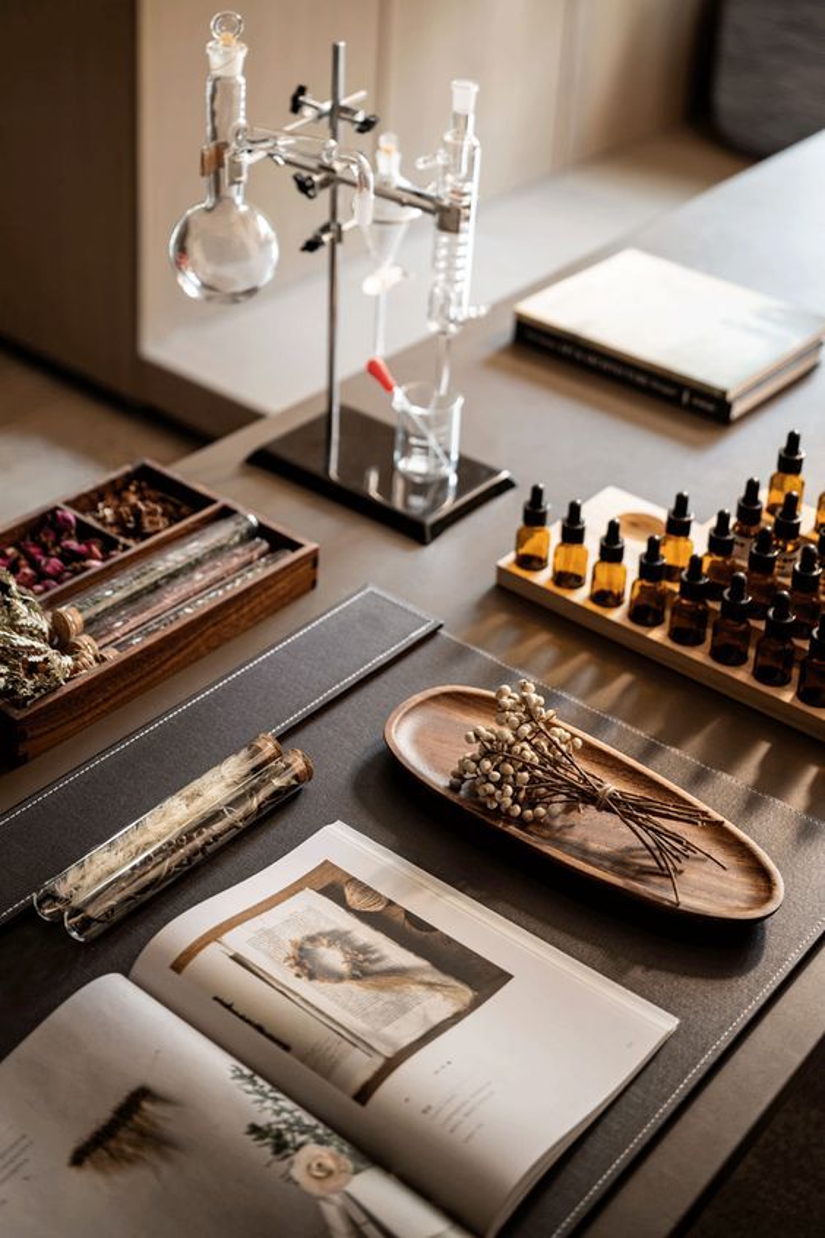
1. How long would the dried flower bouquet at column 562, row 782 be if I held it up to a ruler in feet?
0.6 ft
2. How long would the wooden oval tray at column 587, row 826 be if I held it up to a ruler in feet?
0.9 ft
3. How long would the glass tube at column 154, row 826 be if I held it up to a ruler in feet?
0.6 ft
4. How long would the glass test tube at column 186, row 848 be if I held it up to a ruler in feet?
0.6 ft
